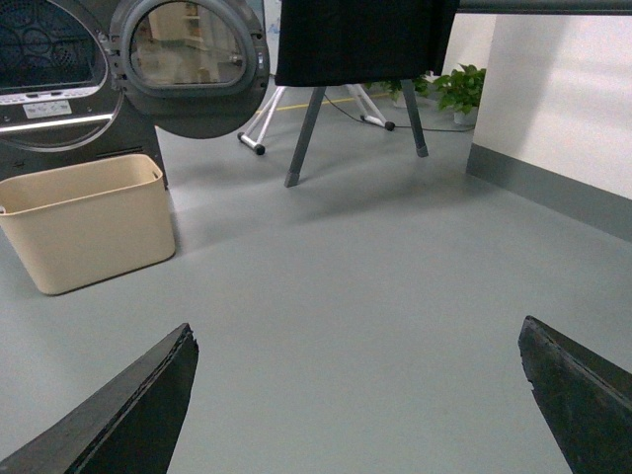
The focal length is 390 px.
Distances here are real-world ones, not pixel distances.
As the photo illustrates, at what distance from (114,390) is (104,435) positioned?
0.037ft

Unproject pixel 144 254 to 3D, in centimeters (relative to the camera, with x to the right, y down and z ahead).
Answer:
(-44.0, 3.2, 100.6)

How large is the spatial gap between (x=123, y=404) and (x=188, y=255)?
1.09 m

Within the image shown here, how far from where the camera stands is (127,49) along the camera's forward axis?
0.95 m

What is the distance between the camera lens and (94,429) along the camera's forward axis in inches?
2.55

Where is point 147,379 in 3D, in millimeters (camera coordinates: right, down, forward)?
(-33, 27, 77)

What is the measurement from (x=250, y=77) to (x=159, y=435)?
105.9cm

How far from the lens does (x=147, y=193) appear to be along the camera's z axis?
949 mm

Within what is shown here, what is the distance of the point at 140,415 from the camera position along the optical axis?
0.07 metres

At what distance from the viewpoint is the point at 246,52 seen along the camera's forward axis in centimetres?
99.7

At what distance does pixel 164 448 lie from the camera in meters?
0.08

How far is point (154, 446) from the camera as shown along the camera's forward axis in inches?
3.11

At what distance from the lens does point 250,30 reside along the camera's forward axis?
98.7cm
